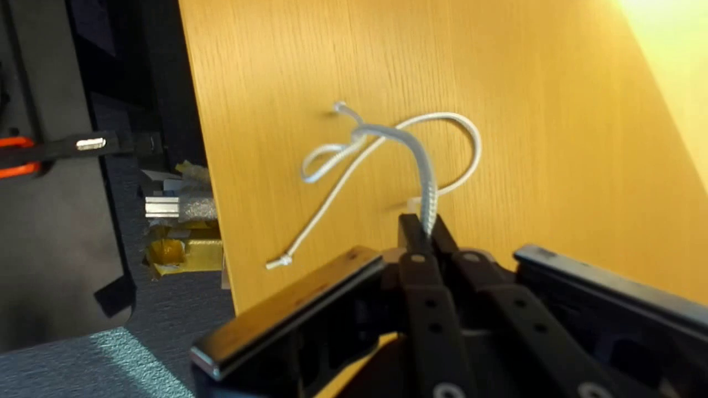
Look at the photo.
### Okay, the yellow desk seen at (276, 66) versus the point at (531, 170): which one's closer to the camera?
yellow desk seen at (276, 66)

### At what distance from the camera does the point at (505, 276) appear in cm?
11.8

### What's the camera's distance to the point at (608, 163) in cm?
50.4

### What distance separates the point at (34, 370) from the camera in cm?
109.3

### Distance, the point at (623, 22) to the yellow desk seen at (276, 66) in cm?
41.3

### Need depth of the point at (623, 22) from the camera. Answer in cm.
48.3

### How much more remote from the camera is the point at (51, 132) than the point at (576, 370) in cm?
26.3

